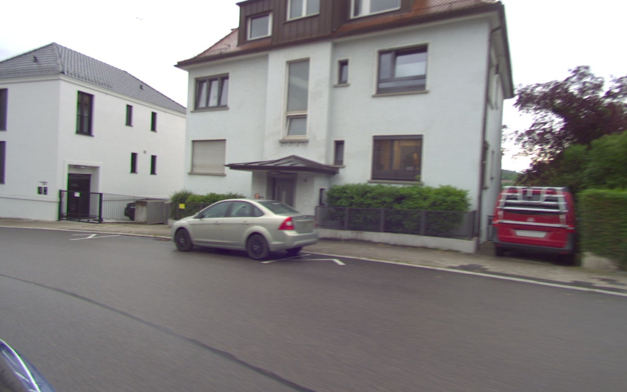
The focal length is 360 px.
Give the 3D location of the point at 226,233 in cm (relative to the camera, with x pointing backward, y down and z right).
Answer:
(-915, 91, -219)

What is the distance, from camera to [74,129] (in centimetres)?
1963

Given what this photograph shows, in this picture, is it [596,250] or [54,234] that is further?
[54,234]

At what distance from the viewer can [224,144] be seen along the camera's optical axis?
16.7 metres

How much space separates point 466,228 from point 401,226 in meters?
1.97

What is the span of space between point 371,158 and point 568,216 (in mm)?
6145

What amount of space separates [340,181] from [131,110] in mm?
16844

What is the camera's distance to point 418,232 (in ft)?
36.6

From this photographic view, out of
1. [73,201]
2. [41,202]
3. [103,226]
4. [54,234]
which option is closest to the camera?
[54,234]

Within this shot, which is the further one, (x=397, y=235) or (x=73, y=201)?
(x=73, y=201)

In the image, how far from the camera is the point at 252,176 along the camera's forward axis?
47.2 feet

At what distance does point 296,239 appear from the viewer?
8559 mm

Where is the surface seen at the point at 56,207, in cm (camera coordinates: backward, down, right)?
(-1896, 58, -1351)

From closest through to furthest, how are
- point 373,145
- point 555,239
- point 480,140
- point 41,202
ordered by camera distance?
1. point 555,239
2. point 480,140
3. point 373,145
4. point 41,202

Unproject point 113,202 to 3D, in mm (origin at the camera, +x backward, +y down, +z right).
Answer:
(-22366, 402, -12398)

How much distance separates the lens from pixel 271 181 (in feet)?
46.2

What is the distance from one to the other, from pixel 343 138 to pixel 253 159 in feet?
14.4

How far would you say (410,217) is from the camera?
40.2 ft

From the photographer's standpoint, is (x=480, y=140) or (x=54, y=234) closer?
(x=480, y=140)

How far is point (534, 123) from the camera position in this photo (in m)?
18.8

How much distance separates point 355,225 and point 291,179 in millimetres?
3123

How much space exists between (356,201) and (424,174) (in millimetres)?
2433

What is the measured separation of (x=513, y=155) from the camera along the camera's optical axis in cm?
1970
